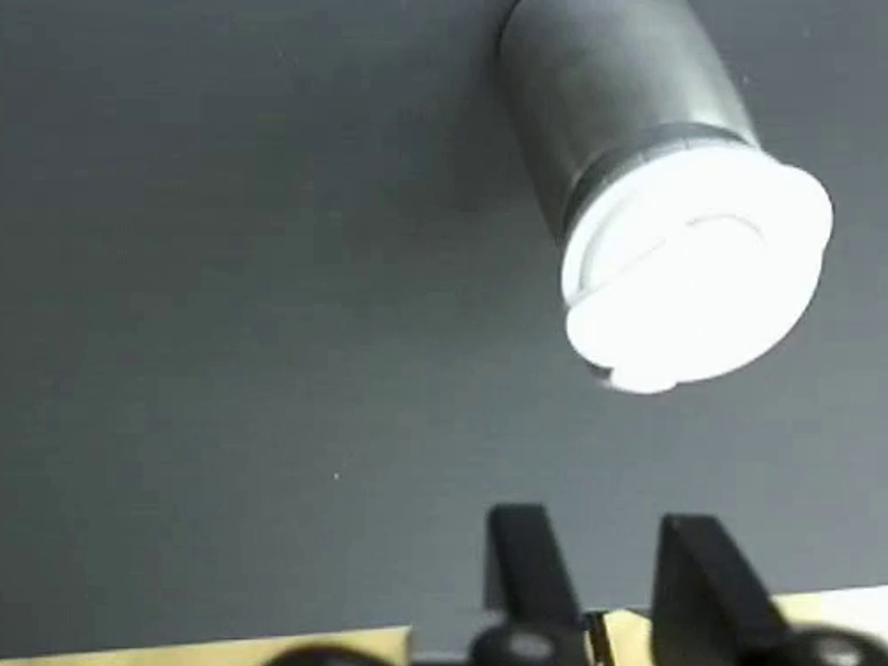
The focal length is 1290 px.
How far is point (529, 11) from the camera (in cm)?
59.8
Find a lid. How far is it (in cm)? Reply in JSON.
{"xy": [702, 229], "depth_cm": 42.3}
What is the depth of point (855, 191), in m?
0.681
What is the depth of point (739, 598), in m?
0.143
